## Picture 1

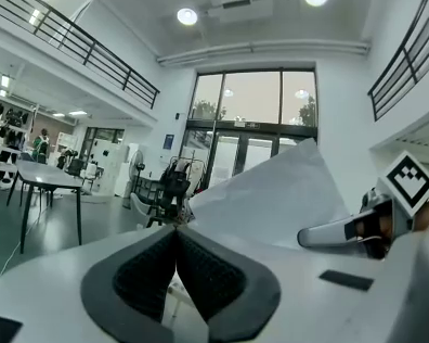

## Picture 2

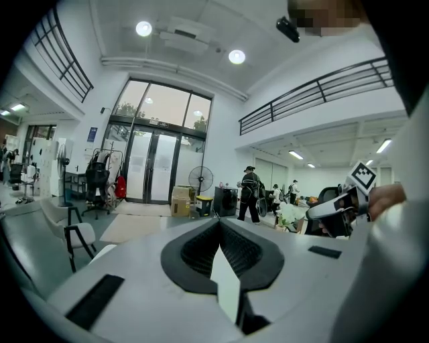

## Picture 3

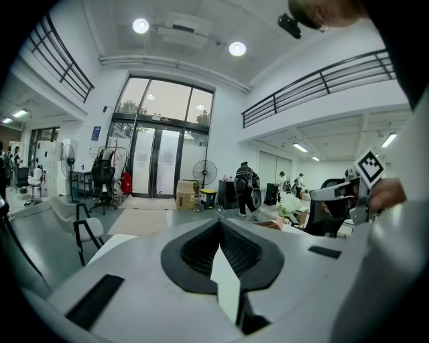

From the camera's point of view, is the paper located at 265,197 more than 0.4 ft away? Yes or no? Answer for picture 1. yes
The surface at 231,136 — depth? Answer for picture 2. Depth: 12.6 ft.
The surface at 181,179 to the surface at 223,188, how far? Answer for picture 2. ~4.7 ft
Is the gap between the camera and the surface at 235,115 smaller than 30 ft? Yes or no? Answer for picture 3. yes
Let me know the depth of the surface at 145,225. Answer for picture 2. Roughly 5.2 ft from the viewpoint.
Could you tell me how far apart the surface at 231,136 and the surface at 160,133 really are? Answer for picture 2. I'd say 8.4 ft.
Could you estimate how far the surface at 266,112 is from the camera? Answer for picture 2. Roughly 9.3 ft.
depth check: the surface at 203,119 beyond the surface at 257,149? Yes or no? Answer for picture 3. no
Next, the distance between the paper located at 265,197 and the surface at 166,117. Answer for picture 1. About 16.0 ft.
